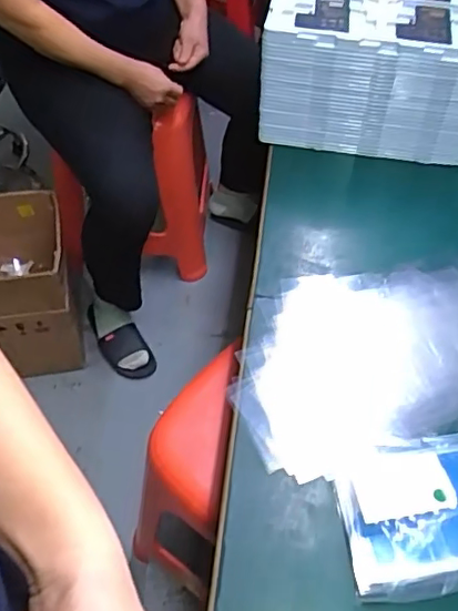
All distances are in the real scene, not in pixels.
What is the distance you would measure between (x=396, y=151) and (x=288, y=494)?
0.478 metres

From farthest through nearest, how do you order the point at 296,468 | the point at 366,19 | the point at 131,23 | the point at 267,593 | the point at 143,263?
the point at 143,263 → the point at 131,23 → the point at 366,19 → the point at 296,468 → the point at 267,593

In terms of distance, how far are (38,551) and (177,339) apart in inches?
45.06

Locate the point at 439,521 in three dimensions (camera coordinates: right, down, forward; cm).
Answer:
(17.1, 17.5, 50.3)

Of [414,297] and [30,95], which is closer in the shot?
[414,297]

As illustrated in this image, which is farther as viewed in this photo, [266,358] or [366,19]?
[366,19]

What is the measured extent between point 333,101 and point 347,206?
134mm

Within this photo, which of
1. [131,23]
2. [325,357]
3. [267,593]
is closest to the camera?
[267,593]

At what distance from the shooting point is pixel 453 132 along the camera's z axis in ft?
2.535

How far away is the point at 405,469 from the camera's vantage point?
0.543 meters

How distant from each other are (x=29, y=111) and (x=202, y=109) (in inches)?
15.48

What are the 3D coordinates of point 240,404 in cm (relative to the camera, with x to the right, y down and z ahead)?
(1.2, 9.8, 62.5)

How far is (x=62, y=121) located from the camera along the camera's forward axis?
113.6 centimetres

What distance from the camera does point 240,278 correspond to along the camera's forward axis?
5.073 ft

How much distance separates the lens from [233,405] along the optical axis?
0.627 meters

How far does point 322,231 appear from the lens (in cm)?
77.8

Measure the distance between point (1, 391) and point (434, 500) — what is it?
1.186 ft

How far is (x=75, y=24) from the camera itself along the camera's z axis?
3.587ft

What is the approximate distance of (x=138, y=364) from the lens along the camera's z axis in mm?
1417

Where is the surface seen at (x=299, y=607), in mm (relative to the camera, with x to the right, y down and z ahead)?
(59, 248, 518)

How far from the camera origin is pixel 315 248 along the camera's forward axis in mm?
735

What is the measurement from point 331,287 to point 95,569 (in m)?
0.469

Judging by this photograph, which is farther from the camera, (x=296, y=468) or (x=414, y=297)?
(x=414, y=297)
